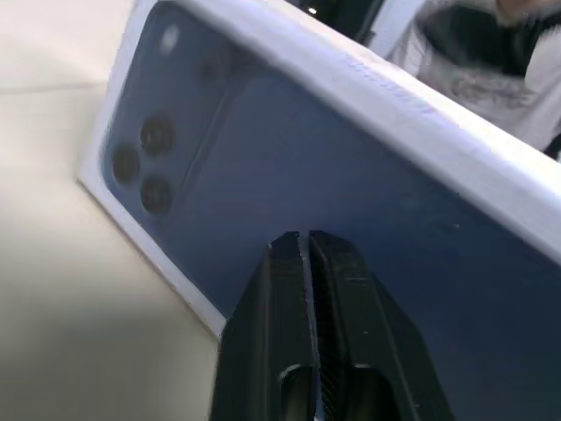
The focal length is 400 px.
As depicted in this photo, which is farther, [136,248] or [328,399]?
[136,248]

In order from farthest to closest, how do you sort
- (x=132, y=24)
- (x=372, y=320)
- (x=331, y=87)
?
(x=132, y=24)
(x=331, y=87)
(x=372, y=320)

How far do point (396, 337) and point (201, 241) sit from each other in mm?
80

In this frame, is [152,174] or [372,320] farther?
[152,174]

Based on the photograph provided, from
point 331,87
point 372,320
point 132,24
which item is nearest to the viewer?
point 372,320

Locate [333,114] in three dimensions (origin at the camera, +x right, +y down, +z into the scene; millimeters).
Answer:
(13, -24, 98)

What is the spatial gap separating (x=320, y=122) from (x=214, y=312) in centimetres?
7.5

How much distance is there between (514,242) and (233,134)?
7.7 centimetres

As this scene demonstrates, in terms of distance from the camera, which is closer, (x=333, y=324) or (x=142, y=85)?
(x=333, y=324)

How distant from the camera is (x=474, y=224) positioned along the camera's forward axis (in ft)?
0.285

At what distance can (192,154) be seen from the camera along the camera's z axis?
4.90 inches

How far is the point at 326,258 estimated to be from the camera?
81 millimetres

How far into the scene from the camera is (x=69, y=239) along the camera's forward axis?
0.481 feet

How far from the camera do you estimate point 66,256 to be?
0.141 m

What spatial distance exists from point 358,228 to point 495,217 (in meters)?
0.030

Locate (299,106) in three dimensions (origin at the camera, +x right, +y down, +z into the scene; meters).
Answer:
(0.005, -0.027, 0.103)

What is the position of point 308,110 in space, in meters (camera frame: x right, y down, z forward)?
(0.007, -0.026, 0.101)

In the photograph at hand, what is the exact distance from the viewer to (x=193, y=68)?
118 mm

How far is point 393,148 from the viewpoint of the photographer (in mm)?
92

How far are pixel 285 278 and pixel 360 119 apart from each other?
0.147 feet

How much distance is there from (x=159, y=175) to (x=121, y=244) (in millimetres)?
37

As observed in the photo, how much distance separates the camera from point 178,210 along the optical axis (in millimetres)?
134

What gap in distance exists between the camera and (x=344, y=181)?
0.327ft
